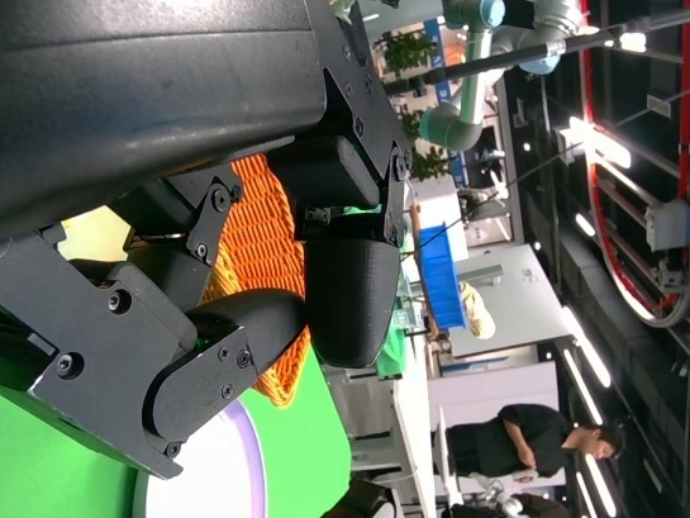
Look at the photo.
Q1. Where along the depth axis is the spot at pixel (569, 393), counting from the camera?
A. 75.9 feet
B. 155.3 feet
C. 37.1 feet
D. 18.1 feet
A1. D

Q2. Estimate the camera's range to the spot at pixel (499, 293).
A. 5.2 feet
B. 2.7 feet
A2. A

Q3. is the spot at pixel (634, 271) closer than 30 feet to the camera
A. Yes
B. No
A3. A

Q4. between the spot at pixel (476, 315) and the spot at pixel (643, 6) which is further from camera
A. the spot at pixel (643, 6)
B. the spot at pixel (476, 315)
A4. A

